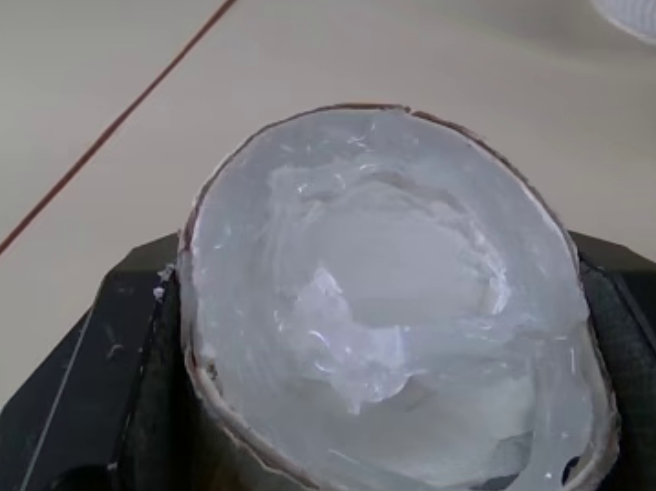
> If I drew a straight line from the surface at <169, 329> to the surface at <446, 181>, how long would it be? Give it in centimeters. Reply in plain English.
Just about 3.7 centimetres.
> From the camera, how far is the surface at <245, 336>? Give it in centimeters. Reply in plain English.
The depth is 7.0 centimetres.
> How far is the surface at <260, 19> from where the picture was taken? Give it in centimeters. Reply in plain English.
It's about 26.9 centimetres away.
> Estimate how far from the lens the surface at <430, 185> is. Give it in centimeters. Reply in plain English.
It's 8.7 centimetres away.
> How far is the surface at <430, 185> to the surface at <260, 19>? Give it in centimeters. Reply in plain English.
~20.1 centimetres
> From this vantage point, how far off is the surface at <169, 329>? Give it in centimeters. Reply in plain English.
Approximately 7.2 centimetres.
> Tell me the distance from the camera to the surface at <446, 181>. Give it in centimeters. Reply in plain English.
Roughly 8.8 centimetres.
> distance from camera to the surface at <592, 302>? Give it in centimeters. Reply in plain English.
Roughly 8.1 centimetres from the viewpoint.
